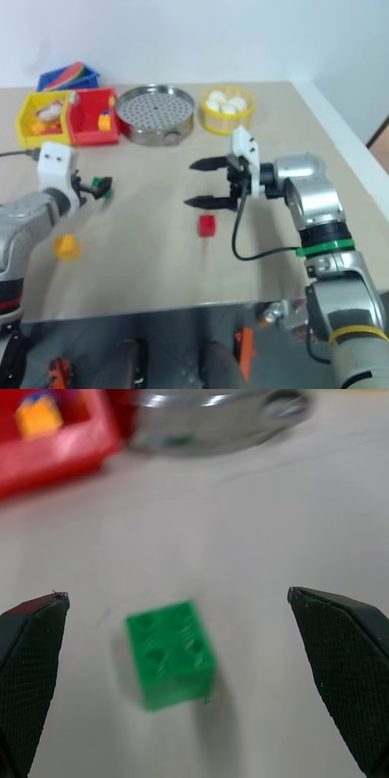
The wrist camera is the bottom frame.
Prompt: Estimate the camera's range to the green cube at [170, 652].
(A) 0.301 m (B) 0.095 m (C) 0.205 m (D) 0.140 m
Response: (D) 0.140 m

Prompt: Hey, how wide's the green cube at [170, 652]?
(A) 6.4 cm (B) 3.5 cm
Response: (B) 3.5 cm

